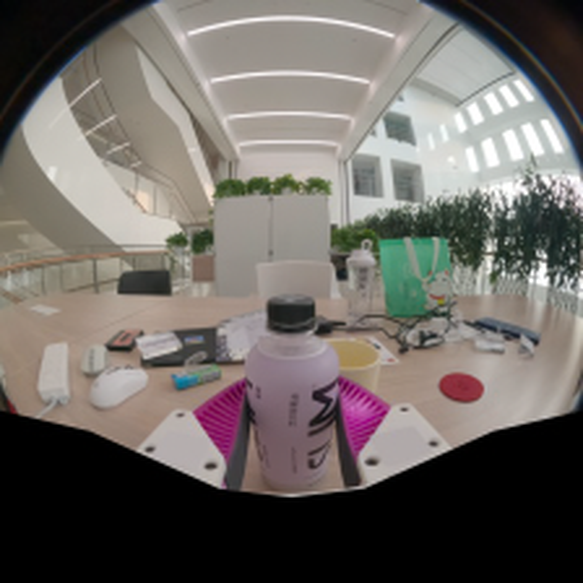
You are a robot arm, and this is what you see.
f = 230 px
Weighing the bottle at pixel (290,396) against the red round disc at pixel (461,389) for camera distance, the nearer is the bottle.
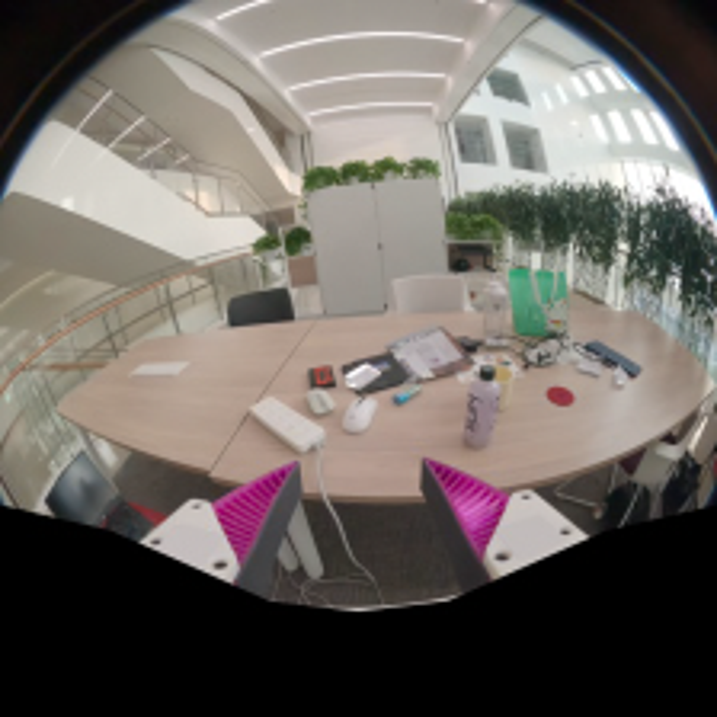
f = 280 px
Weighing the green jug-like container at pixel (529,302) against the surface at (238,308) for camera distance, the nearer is the green jug-like container at pixel (529,302).
